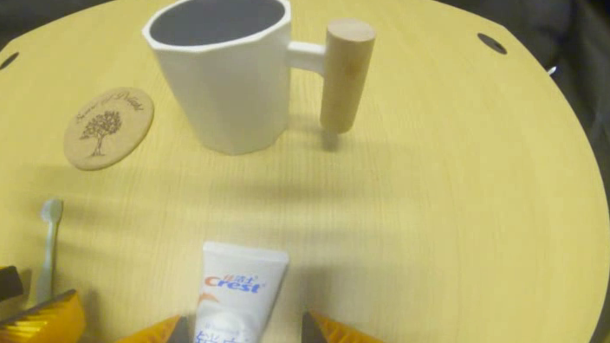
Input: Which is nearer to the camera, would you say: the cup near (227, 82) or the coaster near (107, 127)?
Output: The cup, I think.
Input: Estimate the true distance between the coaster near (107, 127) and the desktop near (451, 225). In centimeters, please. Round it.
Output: The distance is about 29 centimeters.
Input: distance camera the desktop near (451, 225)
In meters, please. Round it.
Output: About 0.18 meters from the camera.
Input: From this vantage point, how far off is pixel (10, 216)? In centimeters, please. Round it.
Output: I'd say 14 centimeters.
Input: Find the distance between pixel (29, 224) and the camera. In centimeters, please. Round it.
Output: 14 centimeters, roughly.
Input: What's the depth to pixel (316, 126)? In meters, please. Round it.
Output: I'd say 0.21 meters.
